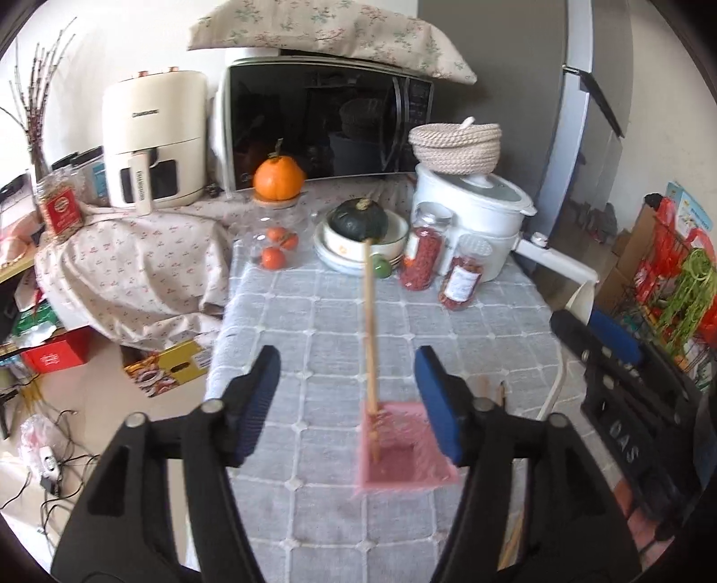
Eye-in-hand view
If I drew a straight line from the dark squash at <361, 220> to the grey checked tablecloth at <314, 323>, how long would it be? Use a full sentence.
Measured in 3D, the distance from the dark squash at <361, 220> to the grey checked tablecloth at <314, 323> is 7.4 inches.
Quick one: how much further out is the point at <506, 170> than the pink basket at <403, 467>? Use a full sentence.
From the viewpoint, the point at <506, 170> is farther than the pink basket at <403, 467> by approximately 13.1 inches.
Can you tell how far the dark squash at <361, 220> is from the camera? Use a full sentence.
From the viewpoint of this photo, the dark squash at <361, 220> is 17.9 inches away.
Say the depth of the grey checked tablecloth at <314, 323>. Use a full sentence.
The camera's distance to the grey checked tablecloth at <314, 323> comes out to 15.5 inches.
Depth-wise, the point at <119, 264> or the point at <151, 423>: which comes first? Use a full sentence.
Between the point at <151, 423> and the point at <119, 264>, the nearer to the camera turns out to be the point at <151, 423>.
